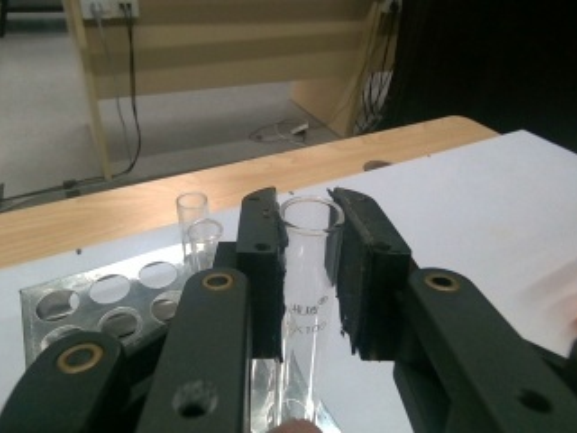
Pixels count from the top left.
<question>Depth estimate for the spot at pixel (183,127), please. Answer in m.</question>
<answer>Somewhere near 1.967 metres.</answer>
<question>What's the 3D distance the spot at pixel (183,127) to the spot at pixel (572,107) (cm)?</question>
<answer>The distance is about 157.6 centimetres.</answer>
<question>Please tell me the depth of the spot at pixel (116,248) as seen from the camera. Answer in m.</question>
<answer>Looks like 0.304 metres.</answer>
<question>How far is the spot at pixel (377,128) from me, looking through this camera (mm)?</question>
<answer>Maybe 1582 millimetres.</answer>
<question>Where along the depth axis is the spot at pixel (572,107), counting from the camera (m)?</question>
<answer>Its depth is about 1.089 metres.</answer>
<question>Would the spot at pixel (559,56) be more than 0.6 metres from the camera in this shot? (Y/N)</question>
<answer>Y</answer>
